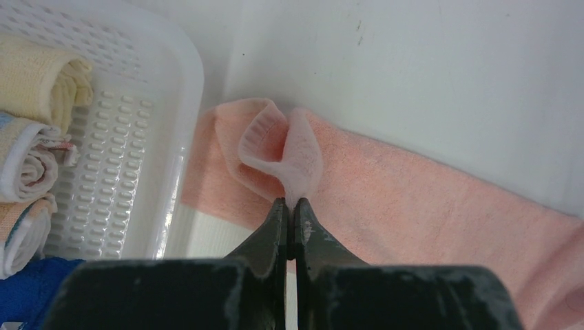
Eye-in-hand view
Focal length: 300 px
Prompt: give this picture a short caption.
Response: robot gripper folding a pink towel

Prompt: Guess how far the point at (32, 232) is from the lens. Measure in mm.
Response: 221

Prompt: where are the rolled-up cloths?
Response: they're in the white plastic basket on the left.

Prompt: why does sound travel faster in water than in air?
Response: water is much harder to compress than air, so vibrations pass through it more quickly.

Prompt: How far is the white basket @ (186, 62) from me, looking through this camera (mm)?
Response: 183

Prompt: The point at (127, 99) and the point at (15, 91): which one is nearer to the camera?
Response: point at (15, 91)

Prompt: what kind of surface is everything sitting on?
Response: a plain, light grey surface

